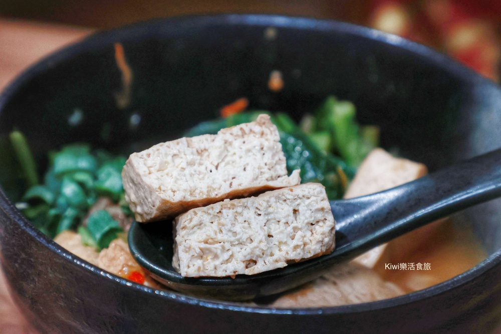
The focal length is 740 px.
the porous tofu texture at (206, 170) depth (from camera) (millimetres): 194
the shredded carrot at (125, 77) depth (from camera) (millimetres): 256
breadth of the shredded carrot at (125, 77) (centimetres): 0.4
